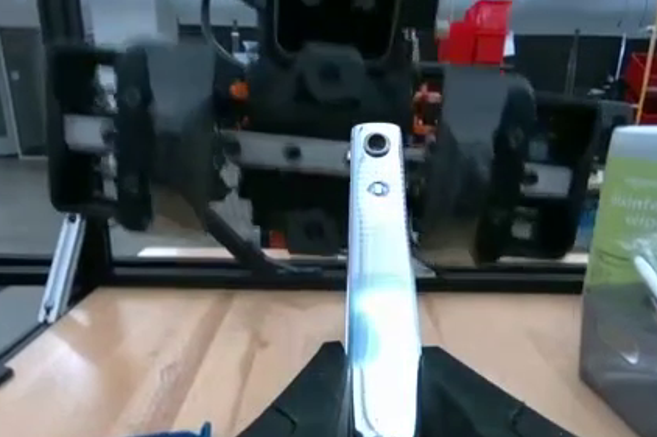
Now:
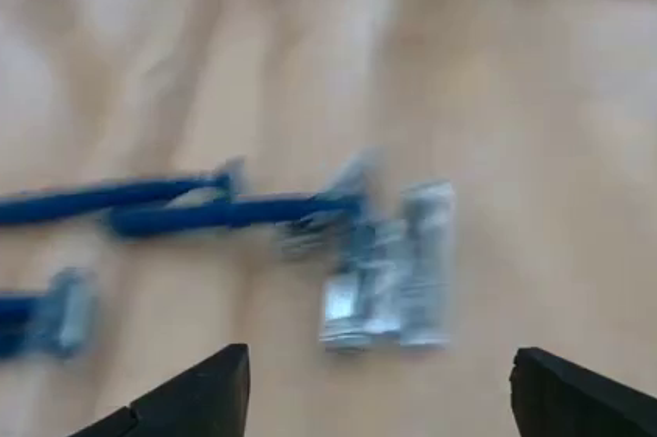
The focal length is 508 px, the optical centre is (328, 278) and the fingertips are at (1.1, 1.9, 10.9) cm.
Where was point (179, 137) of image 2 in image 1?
[179, 408]
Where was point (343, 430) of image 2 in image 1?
out of view
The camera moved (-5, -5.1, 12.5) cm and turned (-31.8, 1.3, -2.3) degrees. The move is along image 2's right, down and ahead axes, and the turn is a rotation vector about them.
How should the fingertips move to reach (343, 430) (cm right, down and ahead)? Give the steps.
In image 1: out of view, so can't triangulate
Depth by eye: about 17.0 cm
Right of the camera = (x - centre x) * depth / focal length = (343 - 328) * 17.0 / 508 = 0.5 cm
Down from the camera = (y - centre y) * depth / focal length = (430 - 278) * 17.0 / 508 = 5.1 cm
From the fingertips = (right, down, depth) - fingertips = (0.5, 5.1, 17.0) - (1.1, 1.9, 10.9) = (-0.6, 3.2, 6.1) cm
Would the fingertips close on that exact spot? no
